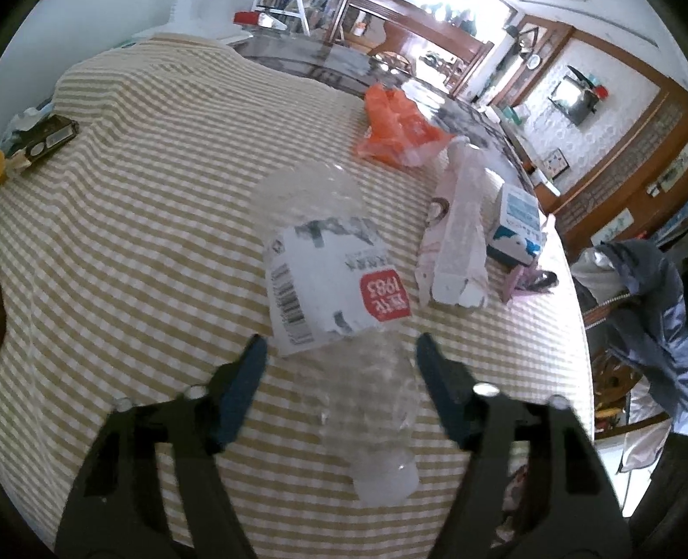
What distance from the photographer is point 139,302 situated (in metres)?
0.116

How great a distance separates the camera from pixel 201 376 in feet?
0.376

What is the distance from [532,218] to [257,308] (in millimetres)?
273

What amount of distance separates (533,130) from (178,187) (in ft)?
12.309

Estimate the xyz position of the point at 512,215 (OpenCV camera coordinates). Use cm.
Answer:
(17.0, -6.3, 22.8)

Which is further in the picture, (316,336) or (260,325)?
(260,325)

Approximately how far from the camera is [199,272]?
0.138m

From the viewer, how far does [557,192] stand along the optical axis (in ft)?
6.266

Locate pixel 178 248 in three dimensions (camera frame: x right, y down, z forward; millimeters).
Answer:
(-99, -18, 138)

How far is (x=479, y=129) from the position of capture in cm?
46.9

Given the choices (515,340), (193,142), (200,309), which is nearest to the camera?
(200,309)

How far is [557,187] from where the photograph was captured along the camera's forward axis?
1977 millimetres

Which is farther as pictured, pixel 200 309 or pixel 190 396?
pixel 200 309

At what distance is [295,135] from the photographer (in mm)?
220

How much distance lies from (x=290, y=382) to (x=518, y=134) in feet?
11.666

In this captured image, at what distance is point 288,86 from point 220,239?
244 mm

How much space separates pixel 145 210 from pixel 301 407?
6.15 inches

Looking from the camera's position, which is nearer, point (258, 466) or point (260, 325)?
point (258, 466)

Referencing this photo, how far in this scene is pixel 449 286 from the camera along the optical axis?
0.522ft

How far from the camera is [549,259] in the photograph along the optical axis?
0.307 metres

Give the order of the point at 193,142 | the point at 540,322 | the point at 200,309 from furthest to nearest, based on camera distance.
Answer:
the point at 540,322 > the point at 193,142 > the point at 200,309

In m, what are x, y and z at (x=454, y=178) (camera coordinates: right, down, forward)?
(0.097, -0.087, 0.209)

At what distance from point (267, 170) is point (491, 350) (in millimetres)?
228
